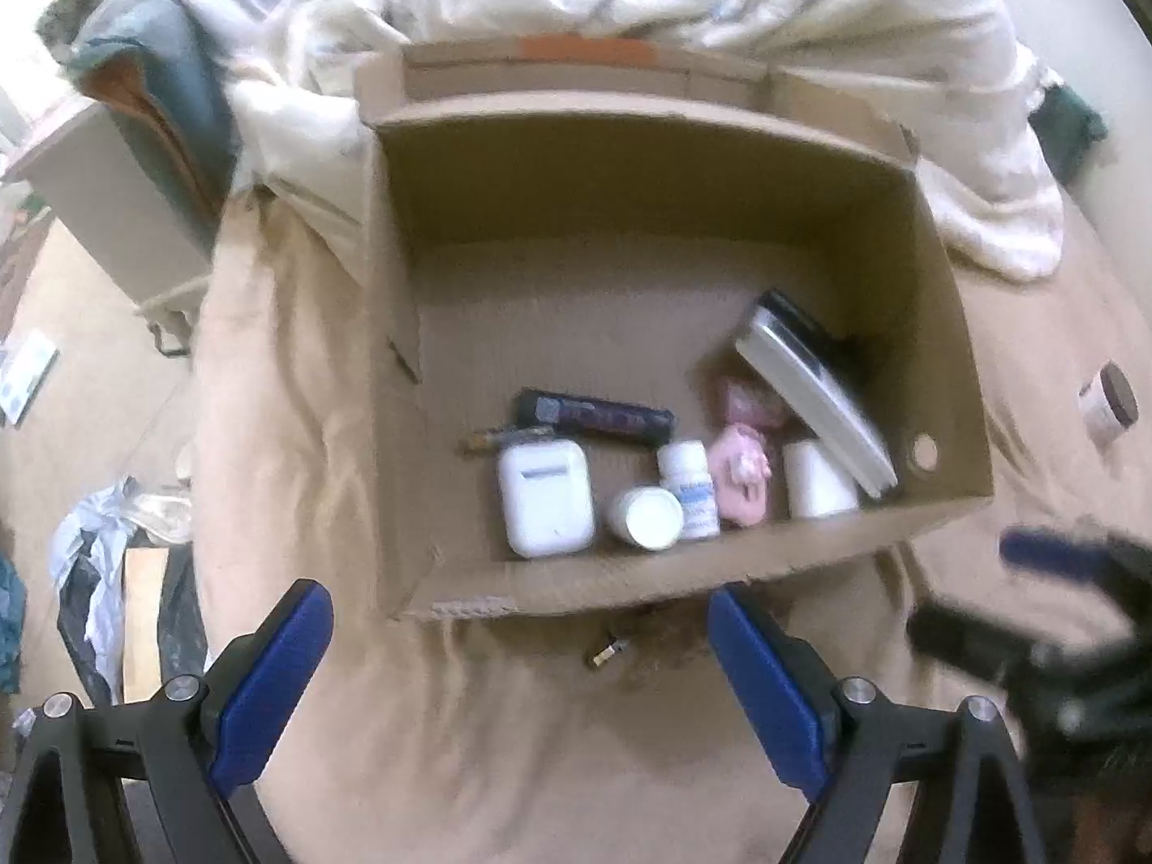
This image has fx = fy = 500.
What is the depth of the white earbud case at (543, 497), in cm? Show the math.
Actual size ≈ 4.3 cm
Edges: (502, 504), (591, 490)
Size in pixels = √((591 − 502)² + (504 − 490)²) = 90 px
Distance from the camera = focal length × actual size / size in pixels = 500 × 4.3 / 90 = 23.9 cm
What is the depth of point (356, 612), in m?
0.233
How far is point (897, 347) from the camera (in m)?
0.229
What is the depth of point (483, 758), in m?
0.204
